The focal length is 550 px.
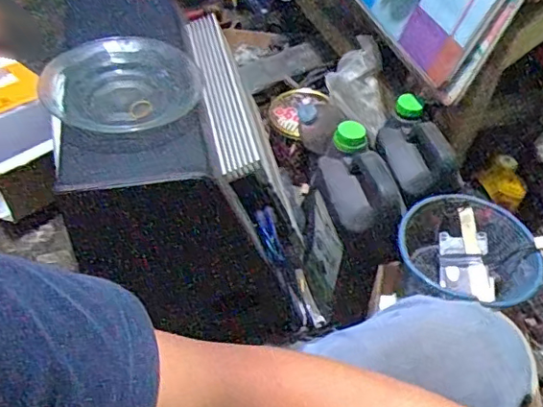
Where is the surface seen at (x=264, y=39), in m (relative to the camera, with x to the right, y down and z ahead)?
(-0.020, -0.458, 1.552)

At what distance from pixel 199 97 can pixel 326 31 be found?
684 millimetres

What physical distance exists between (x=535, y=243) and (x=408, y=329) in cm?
43.3

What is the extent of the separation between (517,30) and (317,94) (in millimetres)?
486

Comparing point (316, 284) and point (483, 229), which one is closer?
point (483, 229)

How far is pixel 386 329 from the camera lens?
1.517ft

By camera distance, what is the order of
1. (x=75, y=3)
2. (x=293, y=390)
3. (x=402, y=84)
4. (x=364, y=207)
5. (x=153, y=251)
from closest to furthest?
(x=293, y=390) < (x=153, y=251) < (x=364, y=207) < (x=402, y=84) < (x=75, y=3)

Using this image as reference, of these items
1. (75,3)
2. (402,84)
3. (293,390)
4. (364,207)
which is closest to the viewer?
(293,390)

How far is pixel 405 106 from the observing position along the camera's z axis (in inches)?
38.58

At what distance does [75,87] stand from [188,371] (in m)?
0.557

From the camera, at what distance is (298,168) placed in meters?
1.234

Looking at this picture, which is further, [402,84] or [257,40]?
[257,40]

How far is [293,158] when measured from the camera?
3.975ft

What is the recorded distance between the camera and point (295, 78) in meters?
1.393

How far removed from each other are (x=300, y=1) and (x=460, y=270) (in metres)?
0.870

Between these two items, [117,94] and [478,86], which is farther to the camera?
[478,86]

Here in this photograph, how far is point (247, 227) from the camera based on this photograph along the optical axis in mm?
804

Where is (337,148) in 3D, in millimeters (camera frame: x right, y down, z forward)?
(109, -91, 917)

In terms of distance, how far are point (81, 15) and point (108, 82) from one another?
86.4cm

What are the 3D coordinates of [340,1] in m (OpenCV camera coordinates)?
(0.165, -0.485, 1.330)

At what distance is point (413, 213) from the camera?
854 millimetres

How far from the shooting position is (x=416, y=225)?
0.868 meters

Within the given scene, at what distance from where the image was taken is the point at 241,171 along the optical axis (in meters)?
0.804
